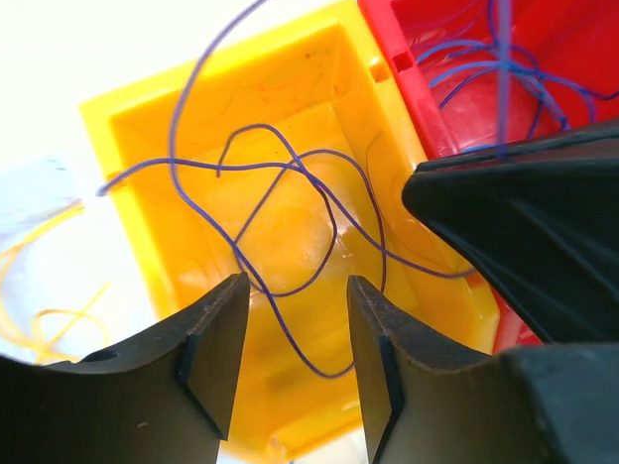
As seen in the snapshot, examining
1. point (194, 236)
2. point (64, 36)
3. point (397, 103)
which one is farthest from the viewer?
point (64, 36)

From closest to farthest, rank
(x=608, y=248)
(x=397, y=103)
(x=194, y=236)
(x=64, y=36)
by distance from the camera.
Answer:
(x=608, y=248) < (x=397, y=103) < (x=194, y=236) < (x=64, y=36)

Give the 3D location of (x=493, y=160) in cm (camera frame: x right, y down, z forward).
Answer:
(5.0, -1.9, 10.4)

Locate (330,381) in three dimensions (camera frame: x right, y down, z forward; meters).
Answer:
(0.012, 0.086, 0.221)

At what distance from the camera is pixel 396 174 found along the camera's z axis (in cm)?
17.1

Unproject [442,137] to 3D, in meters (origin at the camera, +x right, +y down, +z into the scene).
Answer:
(0.053, -0.038, 0.155)

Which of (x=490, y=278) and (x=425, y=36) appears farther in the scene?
(x=425, y=36)

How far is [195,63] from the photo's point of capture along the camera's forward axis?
6.24 inches

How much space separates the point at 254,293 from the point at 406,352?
16.3 cm

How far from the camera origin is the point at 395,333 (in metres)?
0.086

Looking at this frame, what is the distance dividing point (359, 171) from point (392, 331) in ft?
0.498

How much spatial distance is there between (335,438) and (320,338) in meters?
0.059

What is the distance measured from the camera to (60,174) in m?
0.181

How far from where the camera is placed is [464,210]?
0.110m

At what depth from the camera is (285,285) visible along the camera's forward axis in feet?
0.742

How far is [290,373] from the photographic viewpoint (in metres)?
0.222

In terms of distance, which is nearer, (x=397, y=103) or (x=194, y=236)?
(x=397, y=103)

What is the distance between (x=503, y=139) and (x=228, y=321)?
199 millimetres

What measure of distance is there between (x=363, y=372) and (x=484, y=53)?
0.213 m

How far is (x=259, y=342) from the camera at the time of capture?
0.224m

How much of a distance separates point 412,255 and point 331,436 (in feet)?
0.308

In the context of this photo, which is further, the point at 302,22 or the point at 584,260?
the point at 302,22

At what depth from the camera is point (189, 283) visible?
17.2cm
